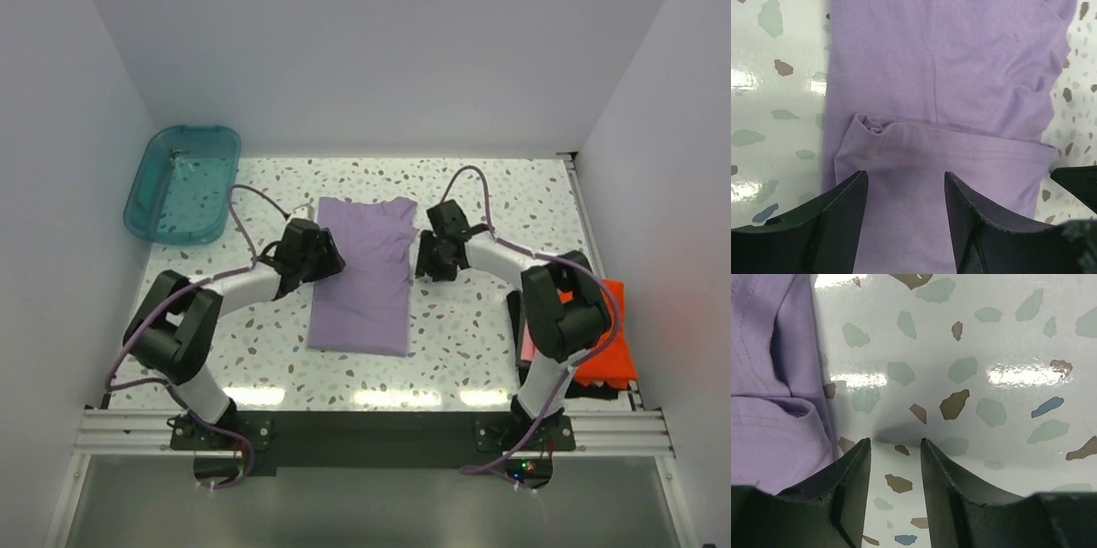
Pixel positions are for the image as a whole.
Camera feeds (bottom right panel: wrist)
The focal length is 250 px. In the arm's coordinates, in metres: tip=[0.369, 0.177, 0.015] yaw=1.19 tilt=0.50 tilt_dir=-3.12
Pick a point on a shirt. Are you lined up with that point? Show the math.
Shirt: pixel (746, 353)
Going straight down, the gripper lands at: (896, 440)
Offset right in the image ~ -0.075 m
Offset up in the image ~ 0.054 m
Image right, in the arm's axes = (cos(yaw), sin(yaw)) = (cos(1.19), sin(1.19)) = (0.372, 0.928)
Image up, in the arm's axes = (-sin(yaw), cos(yaw)) = (-0.928, 0.372)
Move = offset right * image right + offset up * image up = -0.075 * (0.372, 0.928) + 0.054 * (-0.928, 0.372) = (-0.078, -0.050) m
Goal = tip + move = (0.369, 0.177) + (-0.078, -0.050) = (0.291, 0.127) m
Length of the move = sqrt((-0.078)**2 + (-0.050)**2) = 0.093 m
Lined up (within 0.02 m)? 0.093 >= 0.02, so no
